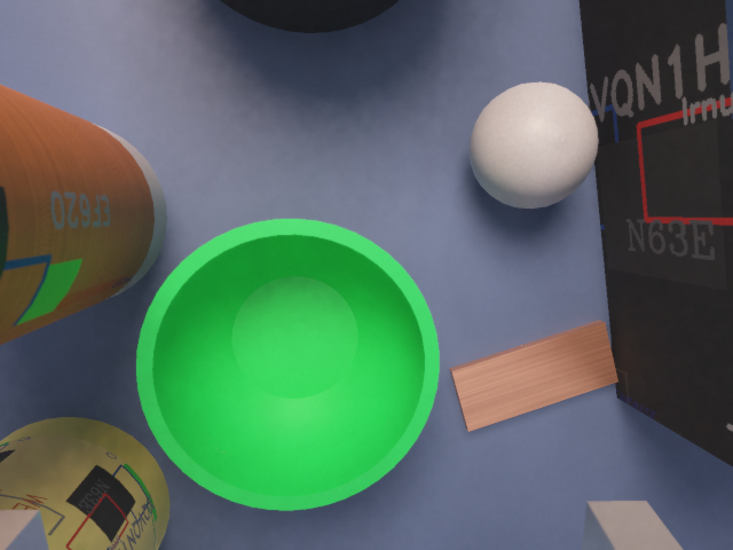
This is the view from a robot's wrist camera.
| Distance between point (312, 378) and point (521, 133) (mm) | 109 |
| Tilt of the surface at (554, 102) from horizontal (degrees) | 34 |
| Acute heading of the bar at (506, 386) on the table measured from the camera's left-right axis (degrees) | 16 |
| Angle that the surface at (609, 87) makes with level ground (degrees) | 90 |
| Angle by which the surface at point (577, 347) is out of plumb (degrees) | 90 |
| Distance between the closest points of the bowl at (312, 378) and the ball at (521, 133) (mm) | 40 |
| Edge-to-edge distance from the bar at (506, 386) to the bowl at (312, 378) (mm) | 24 |
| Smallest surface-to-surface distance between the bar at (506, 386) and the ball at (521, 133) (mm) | 53 |
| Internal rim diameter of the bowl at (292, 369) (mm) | 77 |
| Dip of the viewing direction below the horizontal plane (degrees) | 81 |
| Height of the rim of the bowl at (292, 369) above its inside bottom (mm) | 37 |
